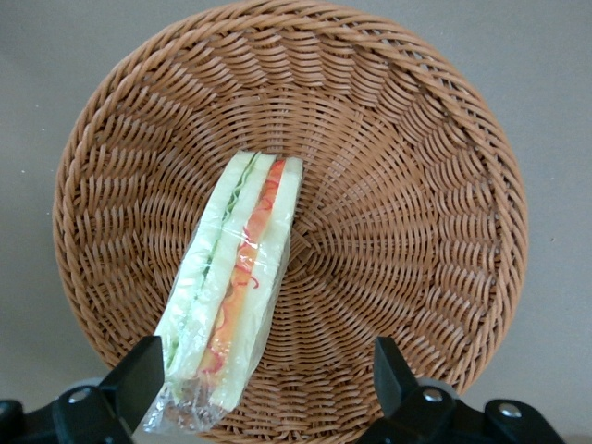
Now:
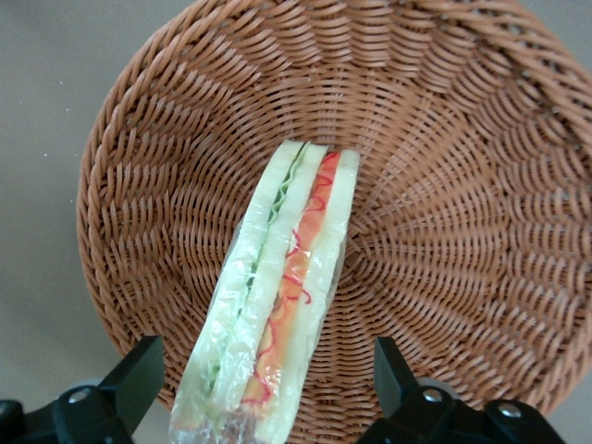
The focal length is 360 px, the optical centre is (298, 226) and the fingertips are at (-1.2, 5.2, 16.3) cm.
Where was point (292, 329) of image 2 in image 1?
[241, 309]
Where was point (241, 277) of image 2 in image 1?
[198, 267]
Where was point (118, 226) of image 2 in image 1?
[92, 232]
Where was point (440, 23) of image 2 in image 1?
[358, 50]
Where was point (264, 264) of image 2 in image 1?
[218, 256]
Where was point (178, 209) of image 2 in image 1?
[147, 216]
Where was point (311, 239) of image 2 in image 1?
[258, 233]
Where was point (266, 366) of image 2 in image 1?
[218, 339]
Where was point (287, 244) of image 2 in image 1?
[238, 239]
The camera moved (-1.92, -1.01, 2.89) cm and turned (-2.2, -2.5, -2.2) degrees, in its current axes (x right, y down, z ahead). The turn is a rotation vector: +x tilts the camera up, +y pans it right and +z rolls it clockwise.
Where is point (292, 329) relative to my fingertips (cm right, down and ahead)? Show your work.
In image 1: (241, 309)
Lens distortion: small
Without the rotation = (241, 309) rotated by (2.2, 2.5, 2.2) degrees = (255, 292)
Shift in x = 255 - 292 = -37 px
Pixels from centre = 255 - 298 = -43 px
Depth = (focal length * move right - pixels from centre * move ahead) / shift = (360 * (-1.92) - (-43) * 2.89) / (-37) = (-691.2 - (-124.27)) / (-37) = -566.93 / (-37) = 15.3 cm
Right of the camera = (x - centre x) * depth / focal length = (292 - 298) * 15.3 / 360 = -0.3 cm
Down from the camera = (y - centre y) * depth / focal length = (329 - 226) * 15.3 / 360 = 4.4 cm
From the fingertips = (right, down, depth) - fingertips = (-0.3, 4.4, 15.3) - (-1.2, 5.2, 16.3) = (0.9, -0.8, -1.0) cm
Is that point where the fingertips would close? maybe
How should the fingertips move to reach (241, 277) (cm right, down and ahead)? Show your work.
In image 1: (198, 267)
Lens distortion: small
Without the rotation = (198, 267) rotated by (2.2, 2.5, 2.2) degrees = (214, 249)
Shift in y = 249 - 277 = -28 px
Pixels from centre = 249 - 226 = 23 px
Depth = (focal length * move down - pixels from centre * move ahead) / shift = (360 * (-1.01) - 23 * 2.89) / (-28) = (-363.6 - 66.47) / (-28) = -430.07 / (-28) = 15.4 cm
Right of the camera = (x - centre x) * depth / focal length = (241 - 298) * 15.4 / 360 = -2.4 cm
Down from the camera = (y - centre y) * depth / focal length = (277 - 226) * 15.4 / 360 = 2.2 cm
From the fingertips = (right, down, depth) - fingertips = (-2.4, 2.2, 15.4) - (-1.2, 5.2, 16.3) = (-1.2, -3.0, -0.9) cm
Is that point where the fingertips would close? no
